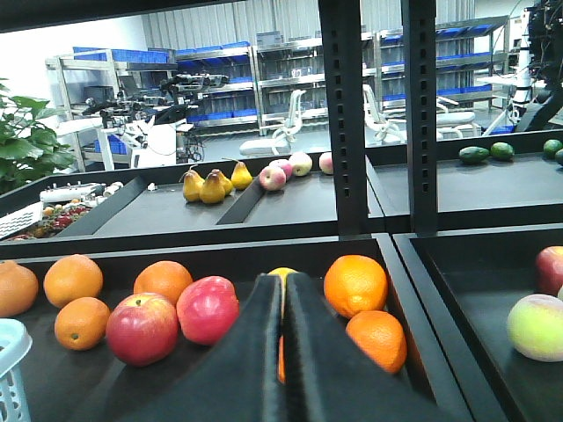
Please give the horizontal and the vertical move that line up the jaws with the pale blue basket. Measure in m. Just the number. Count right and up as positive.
[-0.245, -0.198]

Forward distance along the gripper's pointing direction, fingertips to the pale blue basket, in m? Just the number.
0.235

